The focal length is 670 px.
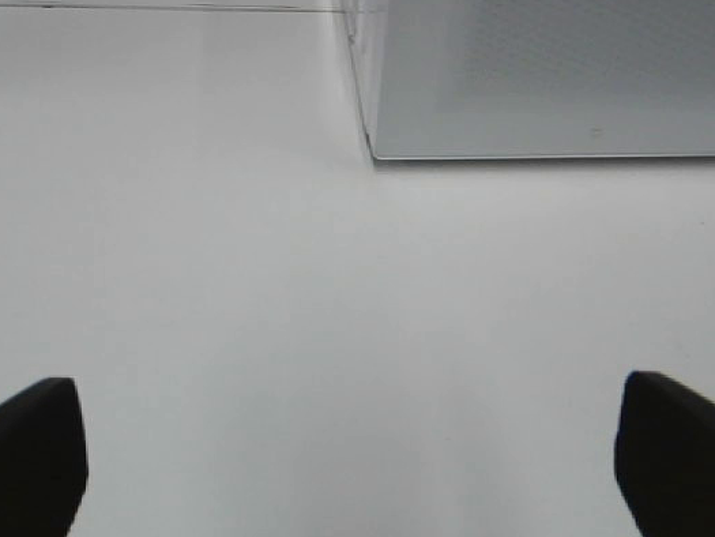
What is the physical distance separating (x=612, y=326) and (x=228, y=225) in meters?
0.277

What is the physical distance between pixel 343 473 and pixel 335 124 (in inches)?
12.29

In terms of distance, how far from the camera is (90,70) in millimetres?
602

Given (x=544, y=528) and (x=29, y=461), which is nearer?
(x=29, y=461)

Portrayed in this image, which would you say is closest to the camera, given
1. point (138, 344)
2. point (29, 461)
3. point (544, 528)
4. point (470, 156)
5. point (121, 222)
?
point (29, 461)

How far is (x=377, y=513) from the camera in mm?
362

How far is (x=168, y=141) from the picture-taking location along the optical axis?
0.547m

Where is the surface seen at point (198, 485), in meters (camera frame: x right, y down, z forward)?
(-0.085, 0.116, 0.364)

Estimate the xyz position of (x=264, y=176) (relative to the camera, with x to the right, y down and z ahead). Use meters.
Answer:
(-0.073, -0.073, 0.528)

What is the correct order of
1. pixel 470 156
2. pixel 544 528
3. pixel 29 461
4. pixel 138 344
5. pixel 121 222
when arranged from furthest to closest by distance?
1. pixel 470 156
2. pixel 121 222
3. pixel 138 344
4. pixel 544 528
5. pixel 29 461

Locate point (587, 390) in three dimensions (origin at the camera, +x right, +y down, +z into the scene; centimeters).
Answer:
(14.3, 7.5, 42.2)

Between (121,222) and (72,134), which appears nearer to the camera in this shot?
(121,222)

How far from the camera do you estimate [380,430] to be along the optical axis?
0.394 m

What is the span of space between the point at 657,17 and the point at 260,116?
31.4 centimetres

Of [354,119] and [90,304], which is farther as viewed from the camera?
[354,119]

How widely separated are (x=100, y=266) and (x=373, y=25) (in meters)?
0.248

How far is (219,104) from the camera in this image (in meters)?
0.585

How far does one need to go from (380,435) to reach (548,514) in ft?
0.324

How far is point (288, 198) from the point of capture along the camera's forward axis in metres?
0.514

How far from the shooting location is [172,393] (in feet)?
1.308

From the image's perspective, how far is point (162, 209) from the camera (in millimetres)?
497

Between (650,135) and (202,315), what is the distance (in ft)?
1.238

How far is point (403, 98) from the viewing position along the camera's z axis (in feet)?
1.581
